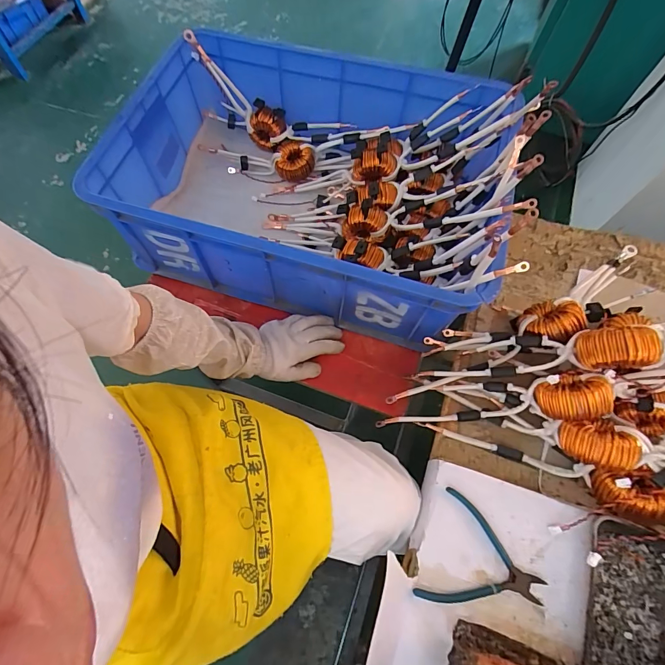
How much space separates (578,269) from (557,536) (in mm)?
426

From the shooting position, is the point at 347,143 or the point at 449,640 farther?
the point at 347,143

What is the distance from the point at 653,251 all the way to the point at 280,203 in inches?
26.18

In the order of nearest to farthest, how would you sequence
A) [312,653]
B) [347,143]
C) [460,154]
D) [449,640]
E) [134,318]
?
[134,318]
[449,640]
[460,154]
[347,143]
[312,653]

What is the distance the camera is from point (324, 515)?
45.2 centimetres

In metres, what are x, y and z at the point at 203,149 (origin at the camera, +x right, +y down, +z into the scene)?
(-0.279, -0.393, 0.784)

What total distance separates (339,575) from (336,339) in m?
0.866

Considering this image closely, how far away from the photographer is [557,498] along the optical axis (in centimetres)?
51.8

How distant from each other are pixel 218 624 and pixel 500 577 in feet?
1.098

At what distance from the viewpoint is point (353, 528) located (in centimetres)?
46.6

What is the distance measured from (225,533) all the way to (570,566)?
1.349 feet

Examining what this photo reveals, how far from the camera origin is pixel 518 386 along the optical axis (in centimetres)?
54.4

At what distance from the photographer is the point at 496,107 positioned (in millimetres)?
638

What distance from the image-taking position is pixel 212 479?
0.443 metres

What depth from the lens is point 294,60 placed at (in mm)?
668

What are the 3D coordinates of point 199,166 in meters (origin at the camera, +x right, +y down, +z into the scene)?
(-0.287, -0.357, 0.786)

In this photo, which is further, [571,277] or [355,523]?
[571,277]

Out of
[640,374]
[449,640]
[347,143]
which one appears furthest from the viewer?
[347,143]

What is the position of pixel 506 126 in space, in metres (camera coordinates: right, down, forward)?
(0.267, -0.321, 0.604)

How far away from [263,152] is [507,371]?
64.9 cm

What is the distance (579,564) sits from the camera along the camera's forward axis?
1.569ft

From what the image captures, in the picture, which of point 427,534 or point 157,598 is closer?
point 157,598

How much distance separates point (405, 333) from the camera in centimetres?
63.4
